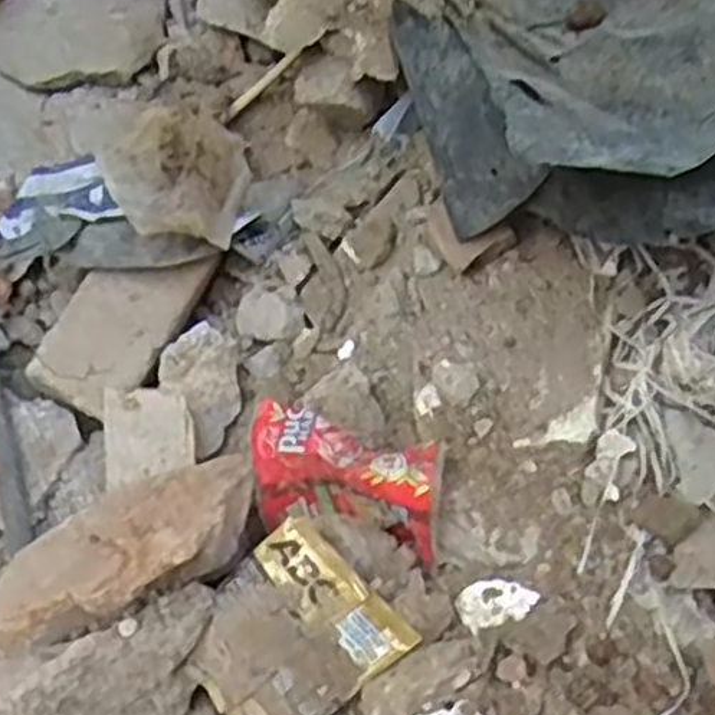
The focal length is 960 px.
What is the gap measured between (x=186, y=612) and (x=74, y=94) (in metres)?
0.381

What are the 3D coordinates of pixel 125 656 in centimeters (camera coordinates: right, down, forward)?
(-11.2, 14.5, 46.8)

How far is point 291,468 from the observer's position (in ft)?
1.612

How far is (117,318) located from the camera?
1.935ft

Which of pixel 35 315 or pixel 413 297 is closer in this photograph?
pixel 413 297

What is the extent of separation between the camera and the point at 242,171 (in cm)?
60.1

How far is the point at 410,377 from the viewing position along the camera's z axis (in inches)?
21.96

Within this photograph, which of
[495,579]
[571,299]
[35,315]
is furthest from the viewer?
[35,315]

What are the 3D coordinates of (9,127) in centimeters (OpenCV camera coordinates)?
(-23.7, -15.7, 66.2)

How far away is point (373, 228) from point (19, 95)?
0.891ft

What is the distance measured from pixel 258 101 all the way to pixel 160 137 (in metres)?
0.088

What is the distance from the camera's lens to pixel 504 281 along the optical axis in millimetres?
559

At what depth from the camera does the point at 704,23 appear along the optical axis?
0.417 meters

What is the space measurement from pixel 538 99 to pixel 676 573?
251 millimetres

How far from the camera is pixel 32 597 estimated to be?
467mm

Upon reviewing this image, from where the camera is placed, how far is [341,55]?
1.908 ft

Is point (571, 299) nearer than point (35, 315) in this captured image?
Yes

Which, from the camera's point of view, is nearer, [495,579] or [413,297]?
[495,579]

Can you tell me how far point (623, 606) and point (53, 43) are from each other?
1.659ft

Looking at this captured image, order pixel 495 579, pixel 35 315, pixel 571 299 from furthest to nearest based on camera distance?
pixel 35 315 → pixel 571 299 → pixel 495 579

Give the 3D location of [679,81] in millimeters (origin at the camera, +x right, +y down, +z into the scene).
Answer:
(142, -121, 420)

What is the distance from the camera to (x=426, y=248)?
58.2cm

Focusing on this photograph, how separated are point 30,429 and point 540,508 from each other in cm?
31.0
